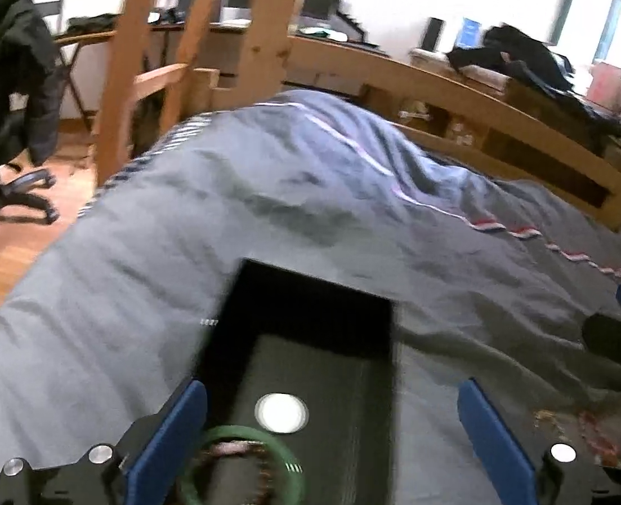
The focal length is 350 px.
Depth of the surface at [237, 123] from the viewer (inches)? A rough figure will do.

15 in

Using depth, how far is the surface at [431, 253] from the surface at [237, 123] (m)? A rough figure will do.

0.28 m

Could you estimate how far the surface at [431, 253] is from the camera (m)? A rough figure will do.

0.40 m

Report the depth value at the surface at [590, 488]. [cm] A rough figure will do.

4 cm

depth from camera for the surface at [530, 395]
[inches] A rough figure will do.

10 in

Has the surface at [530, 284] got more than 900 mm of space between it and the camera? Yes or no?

No

